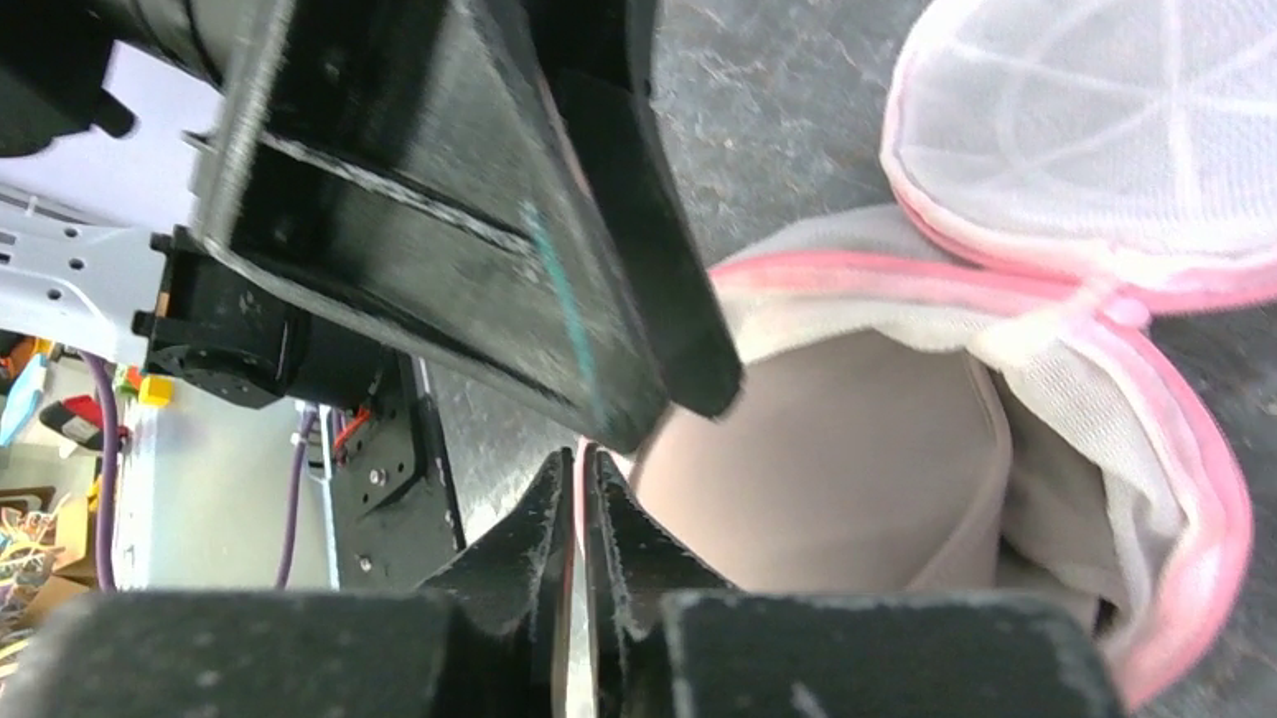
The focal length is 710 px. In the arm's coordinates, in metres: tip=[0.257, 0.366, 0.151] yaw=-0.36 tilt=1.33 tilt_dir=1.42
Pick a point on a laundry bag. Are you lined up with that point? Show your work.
Laundry bag: at (966, 440)
Where the gripper would land if lowered vertically: (758, 514)
Error right in the image: about 0.056 m
Error up in the image: about 0.014 m
Image right, in the arm's axes = (cos(yaw), sin(yaw)) = (cos(-0.36), sin(-0.36)) = (0.936, -0.352)
Image up, in the arm's axes = (-sin(yaw), cos(yaw)) = (0.352, 0.936)
Move = error right * image right + error up * image up = 0.056 * (0.936, -0.352) + 0.014 * (0.352, 0.936) = (0.057, -0.007) m
Target = tip + move = (0.257, 0.366) + (0.057, -0.007) = (0.314, 0.359) m
Length of the move = sqrt(0.057^2 + (-0.007)^2) = 0.057 m
Lined up (within 0.02 m)? 0.057 >= 0.02, so no
